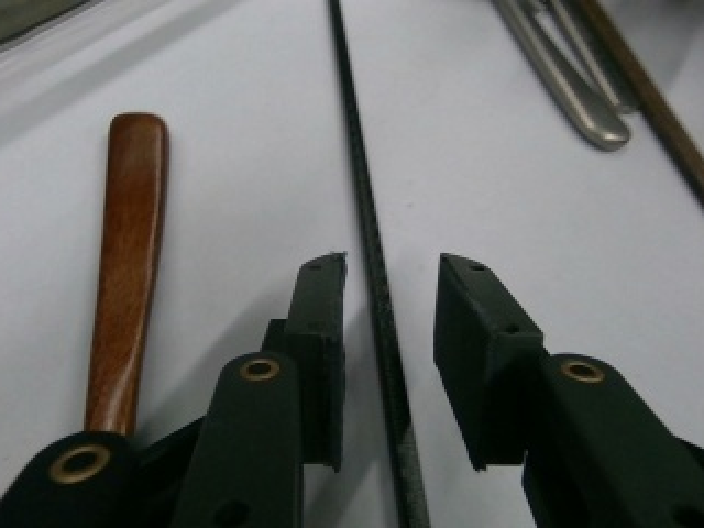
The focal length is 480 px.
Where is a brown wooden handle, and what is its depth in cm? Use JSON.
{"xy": [137, 159], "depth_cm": 12.8}
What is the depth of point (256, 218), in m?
0.135
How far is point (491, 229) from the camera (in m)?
0.148
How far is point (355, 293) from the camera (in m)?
0.129
